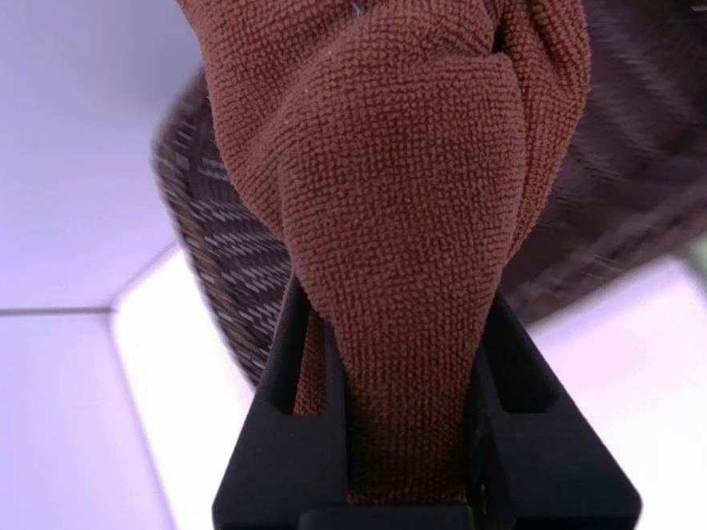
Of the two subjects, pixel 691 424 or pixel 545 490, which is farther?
pixel 691 424

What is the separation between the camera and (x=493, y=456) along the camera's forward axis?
78 mm

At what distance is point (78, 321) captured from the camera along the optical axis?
0.475 meters

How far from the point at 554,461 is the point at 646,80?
0.254 metres

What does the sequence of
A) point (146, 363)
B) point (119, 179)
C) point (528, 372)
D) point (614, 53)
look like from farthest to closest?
point (146, 363) → point (119, 179) → point (614, 53) → point (528, 372)

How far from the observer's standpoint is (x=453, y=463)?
10.0 centimetres

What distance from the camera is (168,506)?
0.435 meters

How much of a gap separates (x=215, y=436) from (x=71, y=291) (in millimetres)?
185

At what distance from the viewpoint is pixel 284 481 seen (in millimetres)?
72

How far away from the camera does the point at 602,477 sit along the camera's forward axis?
2.81 inches

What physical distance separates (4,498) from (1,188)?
0.216 meters

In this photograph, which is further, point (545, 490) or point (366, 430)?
point (366, 430)

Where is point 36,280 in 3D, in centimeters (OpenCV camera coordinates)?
(-26.2, 1.3, 41.9)

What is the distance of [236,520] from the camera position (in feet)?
0.219

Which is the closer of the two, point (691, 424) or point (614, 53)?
point (691, 424)

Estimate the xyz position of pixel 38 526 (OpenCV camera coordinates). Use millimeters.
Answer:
(-224, 186, 357)

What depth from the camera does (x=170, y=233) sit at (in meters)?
0.439

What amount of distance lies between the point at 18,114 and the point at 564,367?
13.18 inches

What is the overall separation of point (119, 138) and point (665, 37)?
31.5 centimetres

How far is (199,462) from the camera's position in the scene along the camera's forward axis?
0.422 meters

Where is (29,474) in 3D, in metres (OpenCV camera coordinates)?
(-0.241, 0.156, 0.373)

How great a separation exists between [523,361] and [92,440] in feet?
1.397

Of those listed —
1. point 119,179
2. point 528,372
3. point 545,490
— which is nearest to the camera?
point 545,490
